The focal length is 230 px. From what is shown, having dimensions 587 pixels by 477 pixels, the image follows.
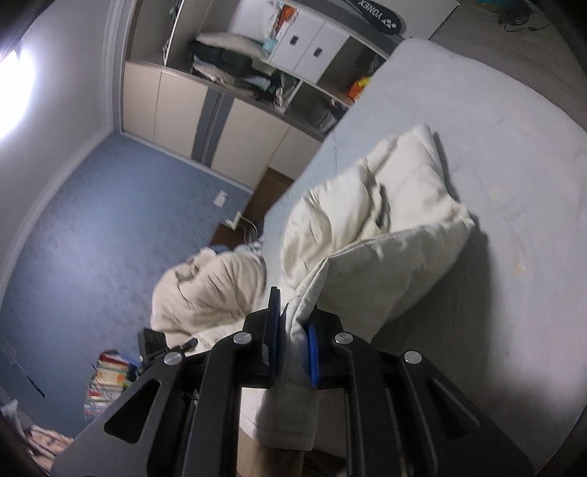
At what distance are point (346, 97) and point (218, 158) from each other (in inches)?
53.22

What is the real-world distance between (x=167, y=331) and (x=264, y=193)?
3.764ft

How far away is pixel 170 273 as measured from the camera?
109.0cm

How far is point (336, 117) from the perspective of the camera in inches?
70.98

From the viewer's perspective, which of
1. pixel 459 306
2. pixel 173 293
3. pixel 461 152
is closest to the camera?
pixel 459 306

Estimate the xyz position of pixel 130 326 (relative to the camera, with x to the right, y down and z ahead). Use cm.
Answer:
(-126.8, 66.6, 134.2)

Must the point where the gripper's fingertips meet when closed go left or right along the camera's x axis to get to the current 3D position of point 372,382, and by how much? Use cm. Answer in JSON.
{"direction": "right", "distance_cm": 2.3}

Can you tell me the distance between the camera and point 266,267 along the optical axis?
126.6 centimetres

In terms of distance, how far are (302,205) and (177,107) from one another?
1980 millimetres

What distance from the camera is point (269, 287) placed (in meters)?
1.048

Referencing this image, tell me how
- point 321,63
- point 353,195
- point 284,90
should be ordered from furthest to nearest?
1. point 284,90
2. point 321,63
3. point 353,195

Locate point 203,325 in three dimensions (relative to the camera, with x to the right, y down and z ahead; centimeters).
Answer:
(-39.8, 37.5, 89.7)

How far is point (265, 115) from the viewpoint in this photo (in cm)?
162.2

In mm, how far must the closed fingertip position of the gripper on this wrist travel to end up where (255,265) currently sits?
1100

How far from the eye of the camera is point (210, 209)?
82.72 inches

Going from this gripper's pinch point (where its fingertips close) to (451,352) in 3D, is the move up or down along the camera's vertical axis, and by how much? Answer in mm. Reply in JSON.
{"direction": "down", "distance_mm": 86}

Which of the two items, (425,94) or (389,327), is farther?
(425,94)

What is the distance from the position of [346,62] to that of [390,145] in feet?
5.860

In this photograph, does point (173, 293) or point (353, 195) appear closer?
point (353, 195)

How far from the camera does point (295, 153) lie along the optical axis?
1.872 metres

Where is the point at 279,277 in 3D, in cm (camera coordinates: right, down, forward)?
(-5.7, 15.7, 95.1)

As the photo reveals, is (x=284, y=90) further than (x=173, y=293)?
Yes

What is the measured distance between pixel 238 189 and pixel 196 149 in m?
0.637

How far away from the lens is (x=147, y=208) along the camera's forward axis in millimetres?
1811

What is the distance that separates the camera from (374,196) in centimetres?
38.2

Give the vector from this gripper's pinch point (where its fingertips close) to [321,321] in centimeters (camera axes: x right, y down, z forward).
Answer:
(1.1, -0.2, -3.7)

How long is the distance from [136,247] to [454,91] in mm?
2183
